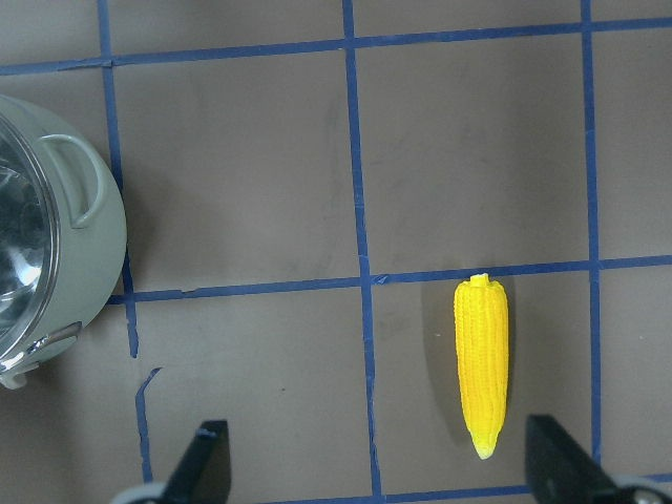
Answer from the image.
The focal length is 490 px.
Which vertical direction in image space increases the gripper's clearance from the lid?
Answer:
Down
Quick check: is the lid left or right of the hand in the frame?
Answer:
Left
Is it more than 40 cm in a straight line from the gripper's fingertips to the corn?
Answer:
No
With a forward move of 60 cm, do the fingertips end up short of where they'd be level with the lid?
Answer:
No
